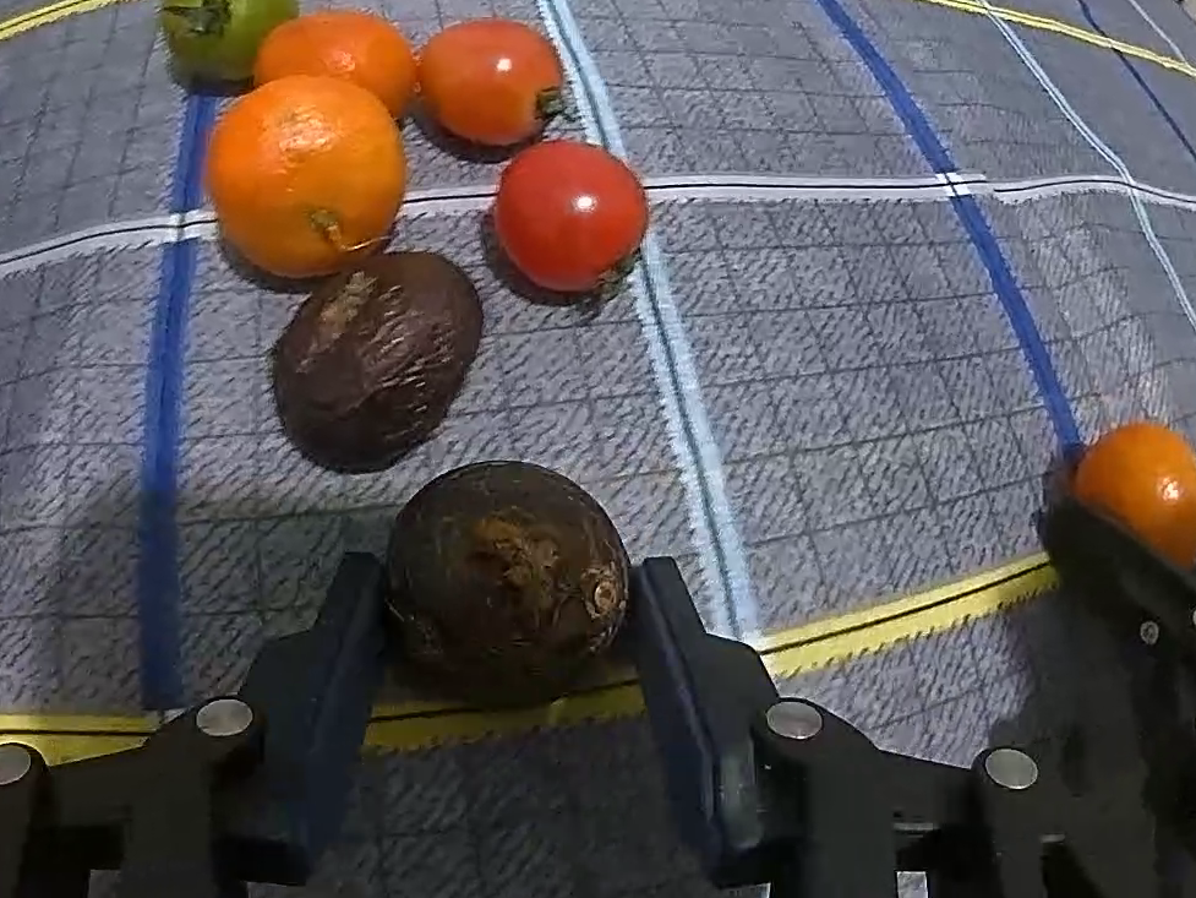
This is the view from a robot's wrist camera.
> Looking through the camera, which side of the dark wrinkled brown fruit at column 506, row 580 does the green tomato at column 230, row 12 not sit on, right or left?
a: left
b: right
b
> With columns numbered from the left edge, is the column shift that would bring the green tomato at column 230, row 12 to the centre positive or negative?
a: negative
b: positive
b
> Should the photographer's focus distance for the green tomato at column 230, row 12 be set nearer or farther compared with that for the dark wrinkled brown fruit at column 506, row 580?
a: nearer
b: farther
b
> In a camera coordinate system whose z axis points into the scene, would the dark wrinkled brown fruit at column 506, row 580 sit at a lower z than the green tomato at column 230, row 12?
a: yes
b: no
a
